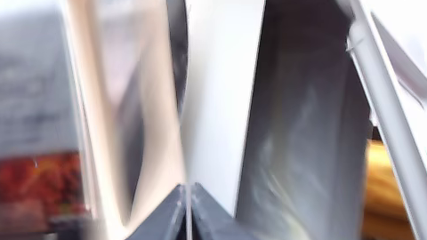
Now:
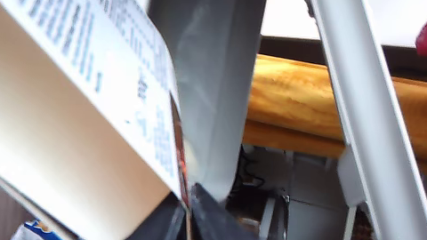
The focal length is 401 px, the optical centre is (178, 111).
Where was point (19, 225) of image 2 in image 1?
out of view
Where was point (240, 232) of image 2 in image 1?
on the gripper
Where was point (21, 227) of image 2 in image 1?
out of view
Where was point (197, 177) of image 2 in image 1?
out of view
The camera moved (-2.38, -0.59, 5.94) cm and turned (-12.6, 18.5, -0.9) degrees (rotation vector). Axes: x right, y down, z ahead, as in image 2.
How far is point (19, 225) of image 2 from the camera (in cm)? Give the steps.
In image 1: out of view, so can't triangulate
Estimated depth ≈ 114.4 cm
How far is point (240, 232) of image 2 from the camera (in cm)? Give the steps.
In image 1: it moves with the camera, so can't triangulate
Estimated depth ≈ 9.6 cm
